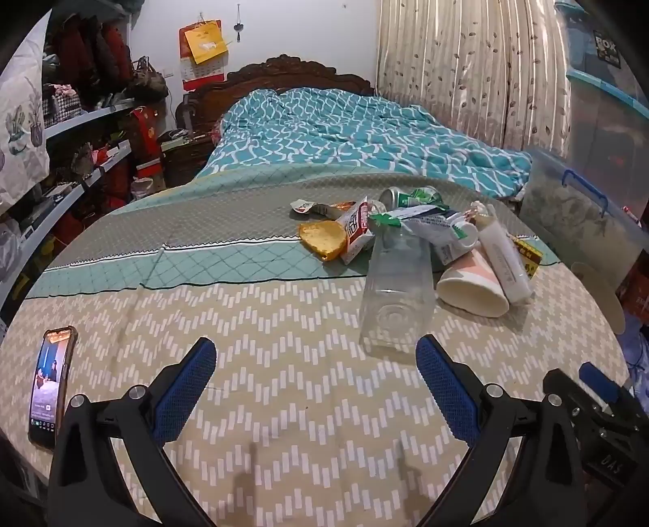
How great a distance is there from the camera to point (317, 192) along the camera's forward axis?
49.3 centimetres

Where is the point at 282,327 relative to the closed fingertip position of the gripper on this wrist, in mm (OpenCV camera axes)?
(-35, 18, 105)

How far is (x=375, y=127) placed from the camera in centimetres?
128.1

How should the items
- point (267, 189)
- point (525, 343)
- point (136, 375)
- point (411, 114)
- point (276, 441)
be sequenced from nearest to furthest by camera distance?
1. point (276, 441)
2. point (136, 375)
3. point (525, 343)
4. point (267, 189)
5. point (411, 114)

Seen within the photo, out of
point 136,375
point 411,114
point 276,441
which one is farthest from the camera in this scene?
point 411,114

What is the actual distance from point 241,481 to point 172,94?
2501 millimetres

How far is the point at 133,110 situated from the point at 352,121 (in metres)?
1.64

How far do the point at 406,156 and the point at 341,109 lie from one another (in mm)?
1349

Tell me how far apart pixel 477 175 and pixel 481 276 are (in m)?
0.59

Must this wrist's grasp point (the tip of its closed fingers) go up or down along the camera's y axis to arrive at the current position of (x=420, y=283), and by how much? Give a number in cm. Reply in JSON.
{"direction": "up", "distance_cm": 2.7}

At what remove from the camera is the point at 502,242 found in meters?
0.22

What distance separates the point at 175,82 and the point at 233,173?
1.96 metres

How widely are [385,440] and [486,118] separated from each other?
1701mm

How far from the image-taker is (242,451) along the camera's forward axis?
146 mm

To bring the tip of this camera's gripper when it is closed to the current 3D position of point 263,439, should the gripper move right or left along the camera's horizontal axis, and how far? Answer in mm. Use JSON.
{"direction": "left", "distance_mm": 42}

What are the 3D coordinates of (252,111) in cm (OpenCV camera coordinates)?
(-49.4, -121.0, 152.9)

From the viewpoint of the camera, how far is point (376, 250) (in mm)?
240

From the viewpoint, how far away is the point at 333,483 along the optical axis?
0.430 ft

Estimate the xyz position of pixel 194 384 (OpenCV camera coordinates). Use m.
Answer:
(-0.049, 0.044, 0.084)

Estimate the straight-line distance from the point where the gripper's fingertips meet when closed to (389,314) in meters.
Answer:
0.09

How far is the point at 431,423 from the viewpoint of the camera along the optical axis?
6.36 inches

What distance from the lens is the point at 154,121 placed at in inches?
57.47

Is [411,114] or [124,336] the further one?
[411,114]

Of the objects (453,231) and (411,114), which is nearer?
(453,231)

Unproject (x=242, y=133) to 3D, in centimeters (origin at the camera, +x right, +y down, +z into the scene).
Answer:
(-38.7, -71.1, 107.9)

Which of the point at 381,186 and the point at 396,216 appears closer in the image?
the point at 396,216

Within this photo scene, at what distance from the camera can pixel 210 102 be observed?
1627mm
